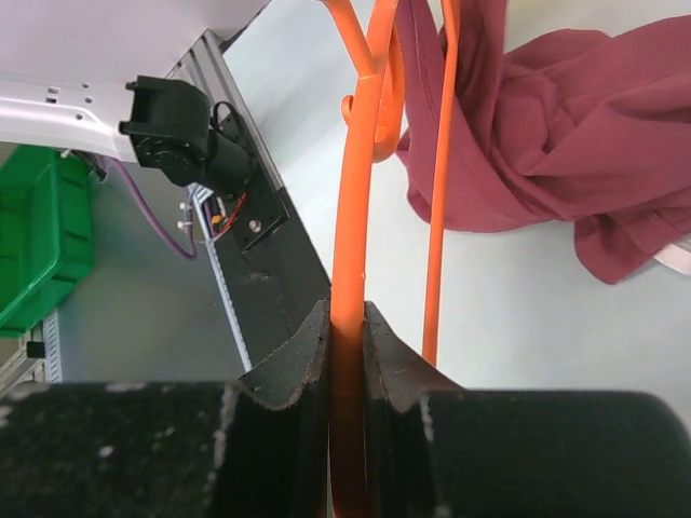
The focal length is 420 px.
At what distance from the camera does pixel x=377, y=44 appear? around 15.2 centimetres
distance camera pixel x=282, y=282 around 44.6 centimetres
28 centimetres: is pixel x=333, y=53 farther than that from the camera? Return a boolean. true
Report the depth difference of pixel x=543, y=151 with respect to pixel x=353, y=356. around 15.9 centimetres
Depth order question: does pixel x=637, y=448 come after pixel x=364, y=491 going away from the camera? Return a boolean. false
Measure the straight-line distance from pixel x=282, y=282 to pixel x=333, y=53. around 28.0 centimetres
